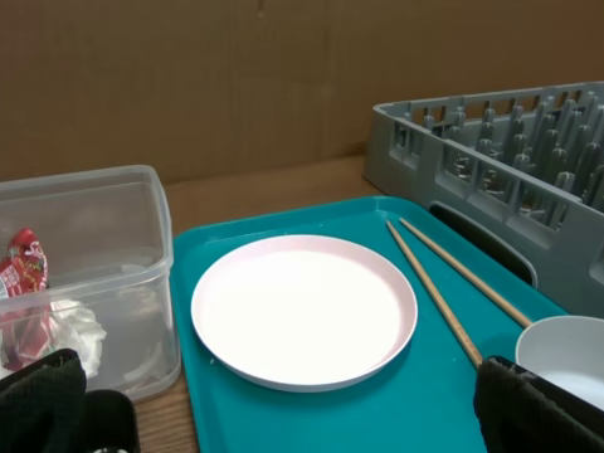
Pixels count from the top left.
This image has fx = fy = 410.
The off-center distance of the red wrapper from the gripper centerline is 21.6 cm left.
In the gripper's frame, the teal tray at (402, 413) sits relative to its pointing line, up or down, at 16.0 cm down.
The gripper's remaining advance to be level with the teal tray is 12.0 cm.
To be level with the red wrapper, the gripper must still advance 20.8 cm.
